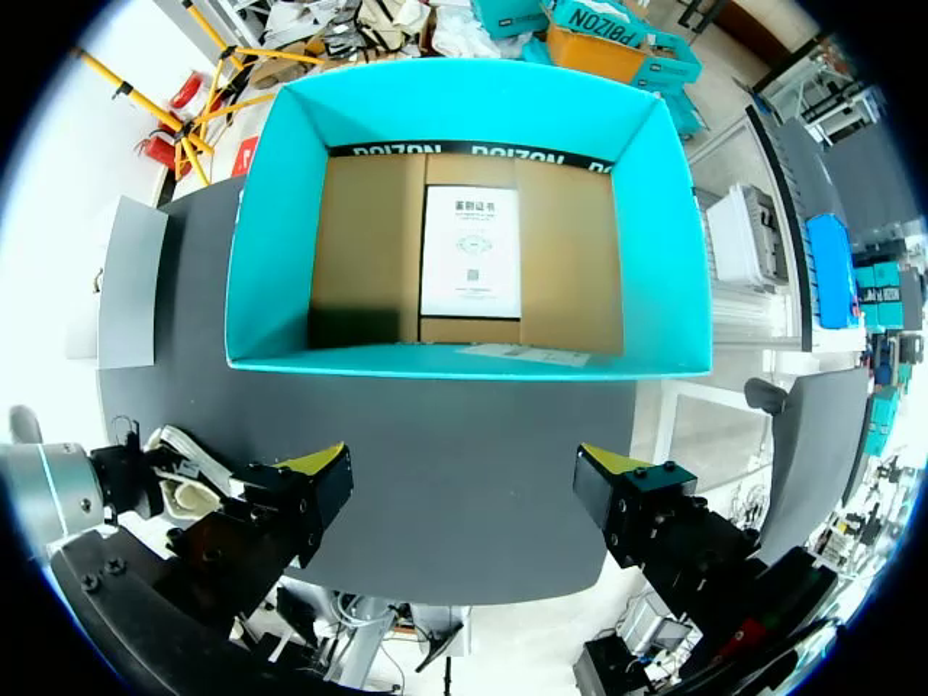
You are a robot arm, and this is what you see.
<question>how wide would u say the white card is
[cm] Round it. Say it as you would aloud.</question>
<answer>Eleven centimetres</answer>
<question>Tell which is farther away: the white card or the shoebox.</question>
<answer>The white card</answer>
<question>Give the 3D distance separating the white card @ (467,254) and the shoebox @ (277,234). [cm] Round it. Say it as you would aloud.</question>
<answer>Twenty-one centimetres</answer>
